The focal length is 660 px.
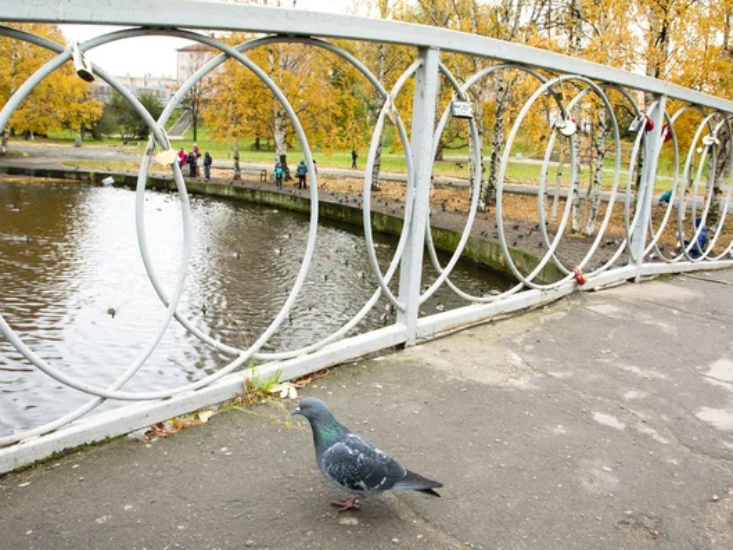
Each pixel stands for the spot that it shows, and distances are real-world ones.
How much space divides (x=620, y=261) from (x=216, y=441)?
9209 millimetres

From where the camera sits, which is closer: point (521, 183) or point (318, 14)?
point (318, 14)

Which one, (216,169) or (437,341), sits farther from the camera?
(216,169)

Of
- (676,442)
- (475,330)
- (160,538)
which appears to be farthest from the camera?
(475,330)

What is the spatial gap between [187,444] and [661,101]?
16.4ft

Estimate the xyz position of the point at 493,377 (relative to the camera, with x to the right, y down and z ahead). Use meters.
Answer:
(0.70, 0.56, 3.59)

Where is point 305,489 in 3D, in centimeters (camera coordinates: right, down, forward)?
(-23, 80, 246)

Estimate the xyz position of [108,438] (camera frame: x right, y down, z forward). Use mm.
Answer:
(-1056, 670, 2708)

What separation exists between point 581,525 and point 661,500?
417 mm

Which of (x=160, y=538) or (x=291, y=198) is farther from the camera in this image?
(x=291, y=198)

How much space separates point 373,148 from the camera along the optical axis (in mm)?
3484

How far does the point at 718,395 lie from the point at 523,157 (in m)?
42.2

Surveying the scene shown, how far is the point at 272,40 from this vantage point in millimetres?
3095

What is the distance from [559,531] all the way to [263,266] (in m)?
9.64

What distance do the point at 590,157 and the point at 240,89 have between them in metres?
14.7

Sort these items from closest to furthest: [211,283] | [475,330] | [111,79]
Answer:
[111,79] < [475,330] < [211,283]

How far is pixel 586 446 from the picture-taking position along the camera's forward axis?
2.90 meters

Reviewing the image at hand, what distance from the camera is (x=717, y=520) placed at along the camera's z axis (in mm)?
2405

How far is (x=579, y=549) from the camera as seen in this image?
2199 mm

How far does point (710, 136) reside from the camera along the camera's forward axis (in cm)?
641

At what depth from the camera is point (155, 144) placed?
271 cm

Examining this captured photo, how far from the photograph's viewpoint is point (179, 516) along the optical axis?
2258mm

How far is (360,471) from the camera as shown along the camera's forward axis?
2233 mm
